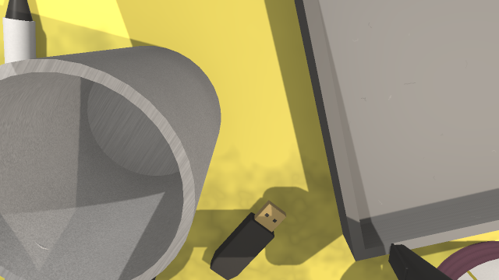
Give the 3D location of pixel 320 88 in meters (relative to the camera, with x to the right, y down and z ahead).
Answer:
(0.030, -0.022, 0.146)

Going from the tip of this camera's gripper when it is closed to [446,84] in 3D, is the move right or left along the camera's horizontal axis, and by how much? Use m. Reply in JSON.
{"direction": "right", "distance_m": 0.082}

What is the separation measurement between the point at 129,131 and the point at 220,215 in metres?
0.07

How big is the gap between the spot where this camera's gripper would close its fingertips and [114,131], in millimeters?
97

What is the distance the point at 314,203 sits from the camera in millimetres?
189

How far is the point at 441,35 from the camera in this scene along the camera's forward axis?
0.16 meters

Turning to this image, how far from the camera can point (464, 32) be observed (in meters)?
0.16

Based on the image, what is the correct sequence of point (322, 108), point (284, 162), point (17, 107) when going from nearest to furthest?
point (17, 107)
point (322, 108)
point (284, 162)

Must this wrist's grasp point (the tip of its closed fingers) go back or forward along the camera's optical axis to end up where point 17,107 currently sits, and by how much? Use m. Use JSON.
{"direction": "back", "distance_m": 0.054}

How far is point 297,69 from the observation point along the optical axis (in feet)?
0.55

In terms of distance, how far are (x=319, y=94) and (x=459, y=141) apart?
79mm

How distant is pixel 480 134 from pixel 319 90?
89mm

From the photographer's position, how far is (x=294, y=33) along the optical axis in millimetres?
163

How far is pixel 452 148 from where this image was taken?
0.578 feet

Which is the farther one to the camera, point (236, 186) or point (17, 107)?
point (236, 186)

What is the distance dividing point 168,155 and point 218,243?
59mm

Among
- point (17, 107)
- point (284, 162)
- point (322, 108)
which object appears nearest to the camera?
point (17, 107)

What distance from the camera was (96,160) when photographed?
0.543 feet

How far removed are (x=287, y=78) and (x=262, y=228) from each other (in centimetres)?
7.7

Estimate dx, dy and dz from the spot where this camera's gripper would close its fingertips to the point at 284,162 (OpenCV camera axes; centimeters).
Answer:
(0.7, -4.1, 1.7)

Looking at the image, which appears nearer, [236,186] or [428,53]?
[428,53]

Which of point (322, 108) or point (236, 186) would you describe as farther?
point (236, 186)

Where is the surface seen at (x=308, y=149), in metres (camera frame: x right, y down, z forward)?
(0.031, 0.005, 0.180)

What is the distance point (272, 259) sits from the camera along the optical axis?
19.9cm

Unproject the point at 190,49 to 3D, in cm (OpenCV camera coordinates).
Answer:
(-2.8, -4.2, 16.5)

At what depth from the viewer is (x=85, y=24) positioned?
0.531 ft

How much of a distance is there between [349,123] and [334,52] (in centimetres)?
3.5
